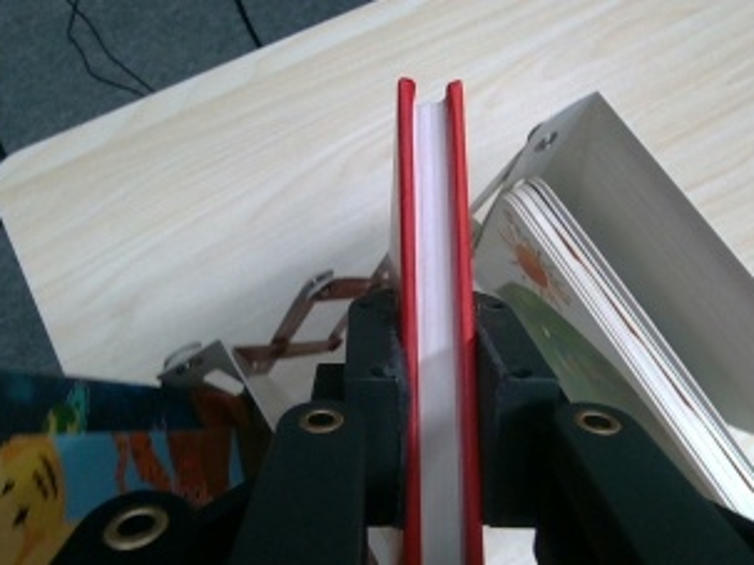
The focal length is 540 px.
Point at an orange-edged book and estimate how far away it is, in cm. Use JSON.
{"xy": [431, 205], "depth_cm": 10.0}
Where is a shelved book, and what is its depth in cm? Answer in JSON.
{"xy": [670, 342], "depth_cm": 21.8}
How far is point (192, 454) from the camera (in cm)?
16.8
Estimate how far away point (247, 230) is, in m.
0.347
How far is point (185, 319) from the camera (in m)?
0.330
